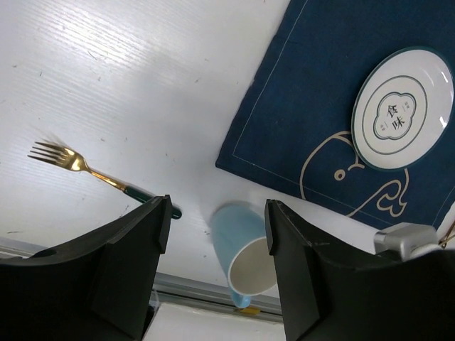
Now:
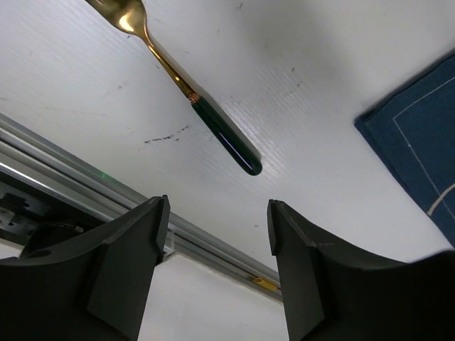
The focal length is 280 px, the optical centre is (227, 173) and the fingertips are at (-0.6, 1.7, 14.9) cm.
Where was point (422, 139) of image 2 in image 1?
[258, 158]
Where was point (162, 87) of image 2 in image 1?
[105, 190]
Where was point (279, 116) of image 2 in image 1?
[172, 180]
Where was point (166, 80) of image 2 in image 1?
[105, 186]
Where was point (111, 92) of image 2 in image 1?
[80, 203]
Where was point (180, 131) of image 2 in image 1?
[125, 210]
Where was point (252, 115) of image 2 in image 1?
[158, 186]
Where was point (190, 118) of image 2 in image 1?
[127, 201]
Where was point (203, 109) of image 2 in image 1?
[131, 192]
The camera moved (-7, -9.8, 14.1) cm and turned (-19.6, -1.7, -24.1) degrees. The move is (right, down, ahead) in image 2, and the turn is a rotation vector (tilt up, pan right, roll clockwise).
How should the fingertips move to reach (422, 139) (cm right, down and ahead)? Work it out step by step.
Match in image 1: (258, 158)
Lens distortion: small
Without the rotation = (258, 158) rotated by (19.6, 1.7, 24.1) degrees = (293, 76)
Parallax in x = 293 - 422 = -129 px
Pixels from centre = 293 - 227 = 66 px
Depth = (focal length * move right - pixels from centre * move ahead) / parallax = (280 * (-7) - 66 * 14.1) / (-129) = (-1960 - 930.6) / (-129) = -2890.6 / (-129) = 22.4 cm
Right of the camera ≈ 15.8 cm
Down from the camera ≈ -2.7 cm
Offset = (right, down, depth) - fingertips = (15.8, -2.7, 22.4) - (-0.6, 1.7, 14.9) = (16.4, -4.4, 7.5) cm
Between the fingers? no
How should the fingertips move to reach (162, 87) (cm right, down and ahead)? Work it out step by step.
Match in image 1: (105, 190)
Lens distortion: small
Without the rotation = (105, 190) rotated by (19.6, 1.7, 24.1) degrees = (131, 41)
Parallax in y = 41 - 87 = -46 px
Pixels from centre = 41 - 173 = -132 px
Depth = (focal length * move down - pixels from centre * move ahead) / parallax = (280 * (-9.8) - (-132) * 14.1) / (-46) = (-2744 - (-1861.2)) / (-46) = -882.8 / (-46) = 19.2 cm
Right of the camera = (x - centre x) * depth / focal length = (162 - 227) * 19.2 / 280 = -4.5 cm
Down from the camera = (y - centre y) * depth / focal length = (87 - 173) * 19.2 / 280 = -5.9 cm
Offset = (right, down, depth) - fingertips = (-4.5, -5.9, 19.2) - (-0.6, 1.7, 14.9) = (-3.9, -7.6, 4.3) cm
Between the fingers? no
